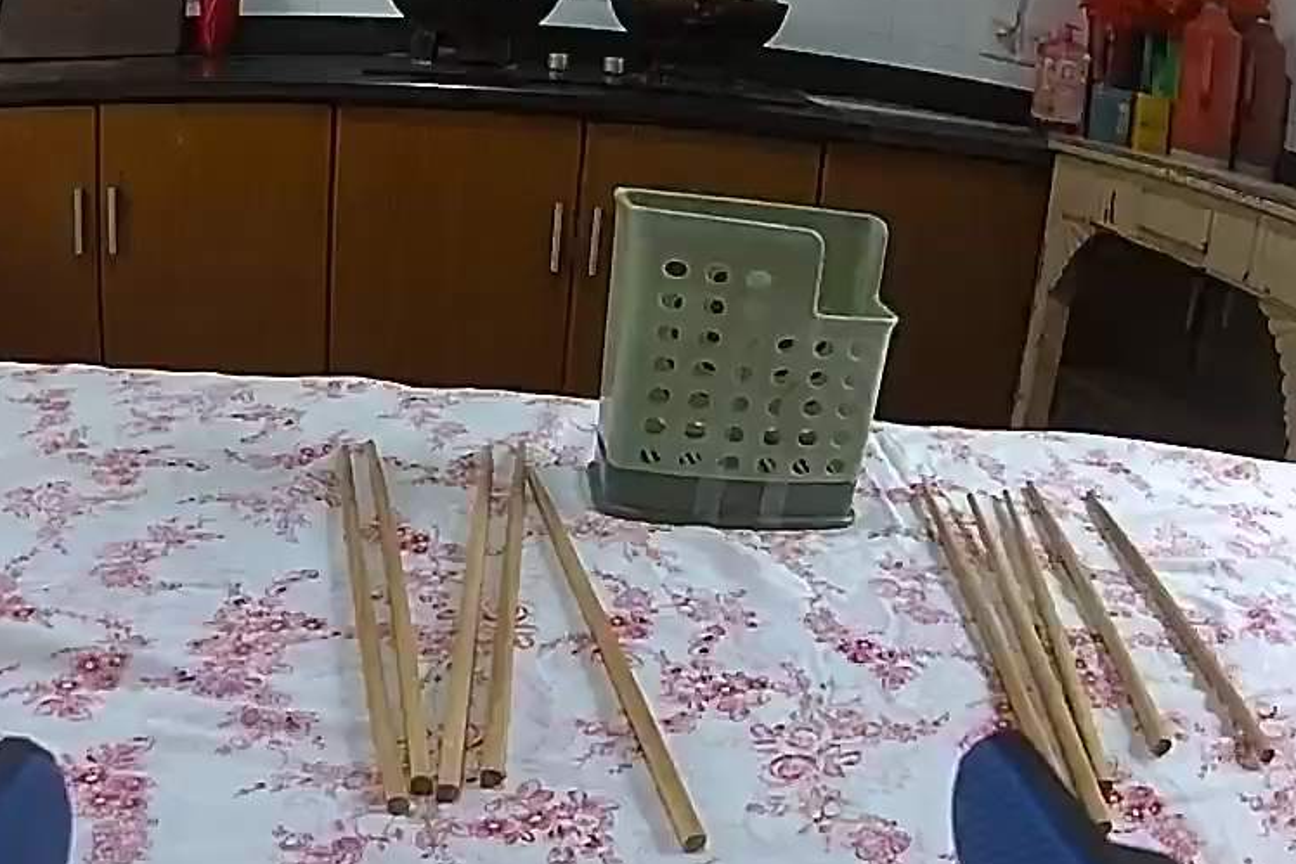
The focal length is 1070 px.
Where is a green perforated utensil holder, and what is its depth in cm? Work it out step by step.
Position in the image: (747, 319)
Opposite edges: (604, 350), (881, 376)
Span in the image = sqrt((881 - 604)^2 + (376 - 350)^2) = 278 px
Real span ≈ 12.9 cm
Depth = focal length * real span / span in the image = 1070 * 12.9 / 278 = 49.7 cm
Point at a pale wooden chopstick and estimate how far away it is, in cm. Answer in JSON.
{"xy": [1094, 608], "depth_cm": 42.9}
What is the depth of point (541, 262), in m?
1.631
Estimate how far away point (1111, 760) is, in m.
0.327
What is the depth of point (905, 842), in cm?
29.1
